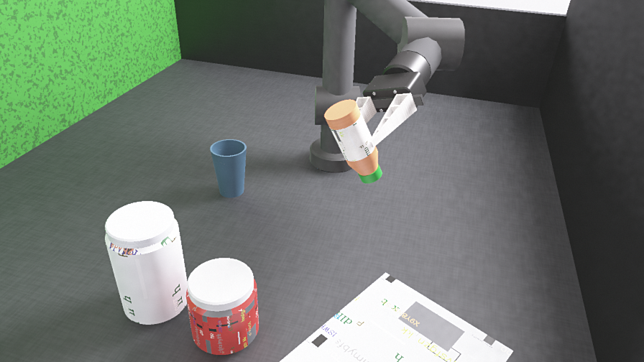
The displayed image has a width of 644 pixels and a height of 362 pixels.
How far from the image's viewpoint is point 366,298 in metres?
0.713

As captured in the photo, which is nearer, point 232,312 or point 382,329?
point 232,312

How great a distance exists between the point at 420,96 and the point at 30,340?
0.600 metres

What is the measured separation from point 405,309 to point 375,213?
0.753 ft

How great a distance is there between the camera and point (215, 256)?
2.555ft

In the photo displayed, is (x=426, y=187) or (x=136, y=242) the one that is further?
(x=426, y=187)

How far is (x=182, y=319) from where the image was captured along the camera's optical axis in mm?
668

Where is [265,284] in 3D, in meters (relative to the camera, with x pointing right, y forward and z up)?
(-0.085, 0.729, -0.156)

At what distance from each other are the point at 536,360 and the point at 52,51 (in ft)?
3.567

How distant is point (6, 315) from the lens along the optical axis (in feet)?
2.177

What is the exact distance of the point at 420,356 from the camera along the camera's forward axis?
63.1 cm

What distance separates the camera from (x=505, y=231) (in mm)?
858

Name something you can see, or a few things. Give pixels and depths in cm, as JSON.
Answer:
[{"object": "bottle", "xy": [353, 139], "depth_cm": 59.6}, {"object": "jar", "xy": [223, 306], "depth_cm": 57.4}, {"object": "cup", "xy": [229, 166], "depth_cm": 86.9}]

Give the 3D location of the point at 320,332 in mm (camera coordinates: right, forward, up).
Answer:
(-1, 657, -206)

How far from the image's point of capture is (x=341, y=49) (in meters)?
0.908

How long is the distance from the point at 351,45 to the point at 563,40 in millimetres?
603

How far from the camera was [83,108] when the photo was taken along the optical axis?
1.166 m
